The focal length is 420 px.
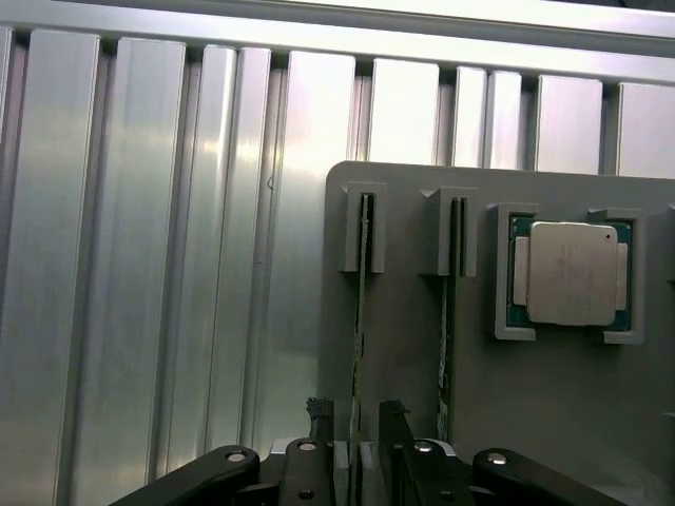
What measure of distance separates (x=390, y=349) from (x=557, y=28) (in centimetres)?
17.4

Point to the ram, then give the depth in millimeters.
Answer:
[360,306], 163 millimeters

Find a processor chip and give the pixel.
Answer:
[571, 271]

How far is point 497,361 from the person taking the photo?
183 millimetres

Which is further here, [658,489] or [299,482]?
[658,489]

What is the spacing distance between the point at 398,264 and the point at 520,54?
4.67 inches

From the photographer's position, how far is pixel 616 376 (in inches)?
7.30

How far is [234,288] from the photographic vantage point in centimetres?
18.7

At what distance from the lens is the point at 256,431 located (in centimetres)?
18.4

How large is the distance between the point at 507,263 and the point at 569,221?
0.129ft

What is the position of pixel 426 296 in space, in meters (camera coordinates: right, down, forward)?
(0.040, 0.017, 0.183)

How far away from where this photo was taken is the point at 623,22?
200mm

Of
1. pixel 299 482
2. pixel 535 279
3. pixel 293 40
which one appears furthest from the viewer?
pixel 293 40

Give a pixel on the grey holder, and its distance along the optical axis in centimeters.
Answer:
[406, 357], 18.2 centimeters

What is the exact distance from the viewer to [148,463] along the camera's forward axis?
0.594 ft

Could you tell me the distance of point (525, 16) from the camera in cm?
19.8

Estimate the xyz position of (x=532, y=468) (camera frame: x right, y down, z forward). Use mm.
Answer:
(45, 48, 94)

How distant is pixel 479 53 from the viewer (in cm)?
19.7

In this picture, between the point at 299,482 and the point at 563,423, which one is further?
the point at 563,423

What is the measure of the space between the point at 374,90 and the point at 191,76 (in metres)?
0.087
